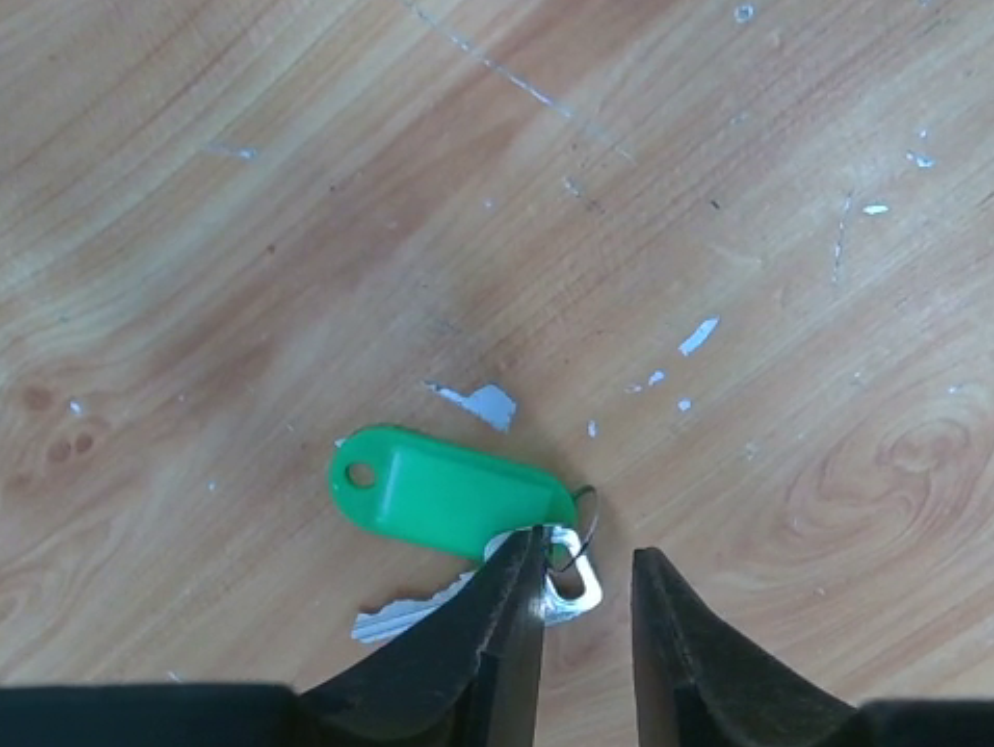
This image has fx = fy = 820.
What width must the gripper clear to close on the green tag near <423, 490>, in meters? roughly 0.021 meters
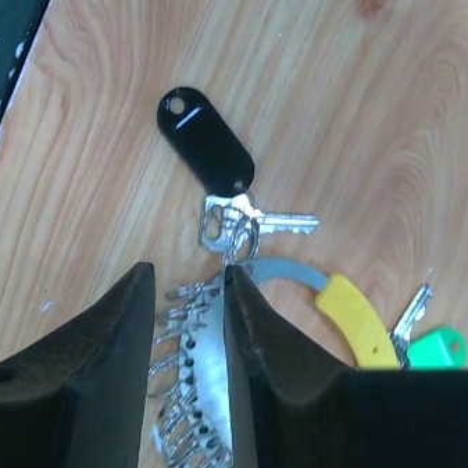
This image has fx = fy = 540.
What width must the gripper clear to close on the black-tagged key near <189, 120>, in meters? roughly 0.021 meters
